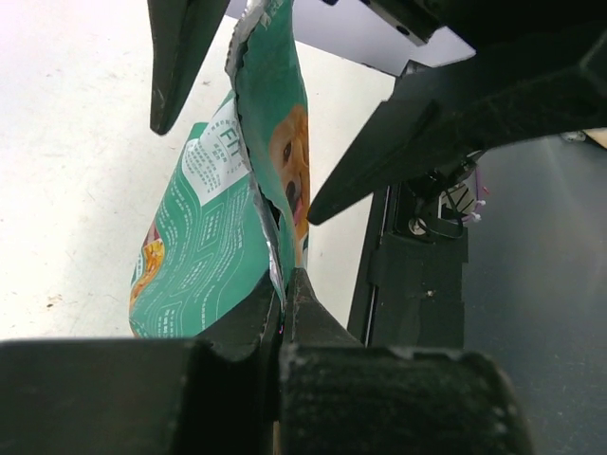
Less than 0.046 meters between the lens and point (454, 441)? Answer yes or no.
Yes
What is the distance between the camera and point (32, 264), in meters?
0.443 meters
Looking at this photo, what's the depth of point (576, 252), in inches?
25.1 inches
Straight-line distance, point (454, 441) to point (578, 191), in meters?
0.858 meters
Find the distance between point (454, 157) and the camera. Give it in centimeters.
11.8 centimeters
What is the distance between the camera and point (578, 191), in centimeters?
70.6 centimeters
